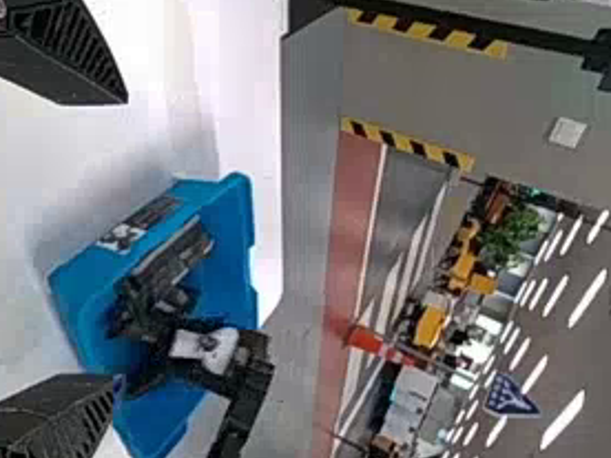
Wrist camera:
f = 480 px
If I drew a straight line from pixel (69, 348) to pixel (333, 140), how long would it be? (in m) 2.51 metres
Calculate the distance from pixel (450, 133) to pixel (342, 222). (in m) 1.28 metres
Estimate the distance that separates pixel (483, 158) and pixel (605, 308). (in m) 4.72 metres
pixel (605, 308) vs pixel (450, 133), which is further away pixel (605, 308)
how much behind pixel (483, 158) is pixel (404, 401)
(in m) 6.39 metres
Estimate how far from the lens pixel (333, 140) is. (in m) 2.87 metres
